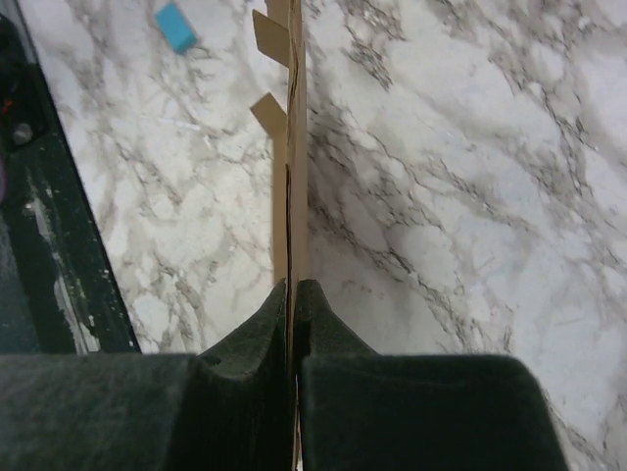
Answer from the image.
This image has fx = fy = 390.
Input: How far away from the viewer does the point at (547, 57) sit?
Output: Its depth is about 35.9 centimeters.
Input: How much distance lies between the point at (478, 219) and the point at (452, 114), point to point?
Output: 10.6 centimeters
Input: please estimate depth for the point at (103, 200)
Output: I'd say 47.6 centimeters.
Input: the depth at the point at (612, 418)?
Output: Around 31.5 centimeters.
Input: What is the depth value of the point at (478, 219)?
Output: About 36.0 centimeters from the camera.
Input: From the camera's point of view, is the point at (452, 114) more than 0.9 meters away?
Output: No.
